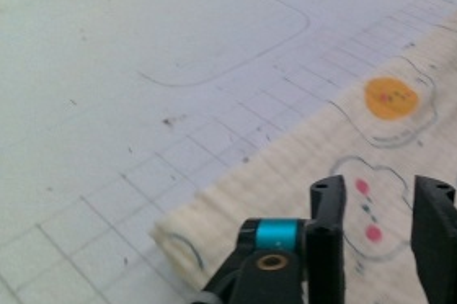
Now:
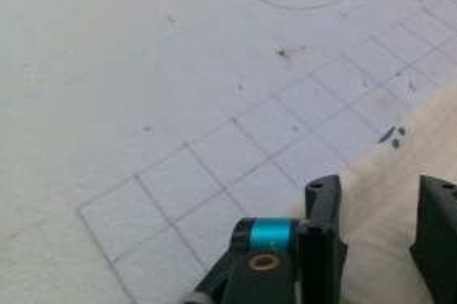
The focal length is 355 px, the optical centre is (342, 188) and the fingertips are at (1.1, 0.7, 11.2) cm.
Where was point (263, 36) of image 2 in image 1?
[152, 109]
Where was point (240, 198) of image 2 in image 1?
[125, 232]
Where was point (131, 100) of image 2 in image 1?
[36, 168]
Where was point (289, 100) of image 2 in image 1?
[169, 156]
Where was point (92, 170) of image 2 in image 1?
[0, 225]
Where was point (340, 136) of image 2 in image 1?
[208, 180]
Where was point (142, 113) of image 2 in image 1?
[45, 177]
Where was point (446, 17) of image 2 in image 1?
[301, 82]
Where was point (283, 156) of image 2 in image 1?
[162, 198]
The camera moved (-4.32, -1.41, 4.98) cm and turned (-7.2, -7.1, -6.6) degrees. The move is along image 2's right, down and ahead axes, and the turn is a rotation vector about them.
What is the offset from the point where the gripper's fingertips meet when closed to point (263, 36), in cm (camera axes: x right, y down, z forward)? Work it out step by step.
Same point in image 1: (152, 109)
Lens distortion: small
Corrected for the turn = (152, 109) rotated by (7.2, 7.1, 6.6) degrees = (212, 48)
Disparity in x = 212 − 263 = -51 px
Pixels from centre = 212 − 342 = -130 px
Depth = (focal length × move right − pixels from centre × move ahead) ÷ disparity = (355 × (-4.32) − (-130) × 4.98) ÷ (-51) = (-1533.6 − (-647.4)) ÷ (-51) = -886.2 ÷ (-51) = 17.4 cm
Right of the camera = (x − centre x) × depth ÷ focal length = (263 − 342) × 17.4 ÷ 355 = -3.9 cm
Down from the camera = (y − centre y) × depth ÷ focal length = (36 − 188) × 17.4 ÷ 355 = -7.5 cm
Offset = (right, down, depth) − fingertips = (-3.9, -7.5, 17.4) − (1.1, 0.7, 11.2) = (-5.0, -8.2, 6.2) cm
Between the fingers? no
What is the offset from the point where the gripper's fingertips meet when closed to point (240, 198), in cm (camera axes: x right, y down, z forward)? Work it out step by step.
Same point in image 1: (125, 232)
Lens distortion: small
Corrected for the turn = (125, 232) rotated by (7.2, 7.1, 6.6) degrees = (181, 165)
Disparity in x = 181 − 240 = -59 px
Pixels from centre = 181 − 342 = -161 px
Depth = (focal length × move right − pixels from centre × move ahead) ÷ disparity = (355 × (-4.32) − (-161) × 4.98) ÷ (-59) = (-1533.6 − (-801.78)) ÷ (-59) = -731.82 ÷ (-59) = 12.4 cm
Right of the camera = (x − centre x) × depth ÷ focal length = (240 − 342) × 12.4 ÷ 355 = -3.6 cm
Down from the camera = (y − centre y) × depth ÷ focal length = (198 − 188) × 12.4 ÷ 355 = 0.3 cm
Offset = (right, down, depth) − fingertips = (-3.6, 0.3, 12.4) − (1.1, 0.7, 11.2) = (-4.7, -0.4, 1.2) cm
Between the fingers? maybe
